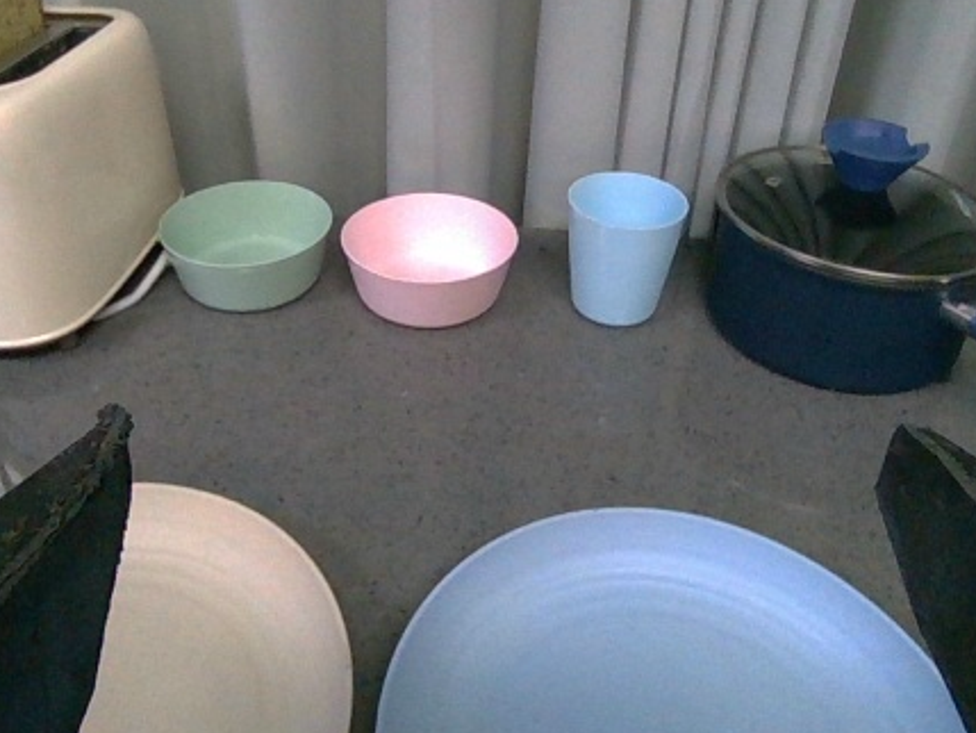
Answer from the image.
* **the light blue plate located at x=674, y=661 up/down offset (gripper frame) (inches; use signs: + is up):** -10.6
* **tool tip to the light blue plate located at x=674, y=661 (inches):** 13.0
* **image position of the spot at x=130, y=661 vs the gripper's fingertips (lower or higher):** lower
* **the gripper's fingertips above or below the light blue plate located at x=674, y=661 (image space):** above
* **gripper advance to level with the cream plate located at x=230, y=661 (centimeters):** 15.9
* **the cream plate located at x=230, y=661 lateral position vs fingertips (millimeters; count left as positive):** +88
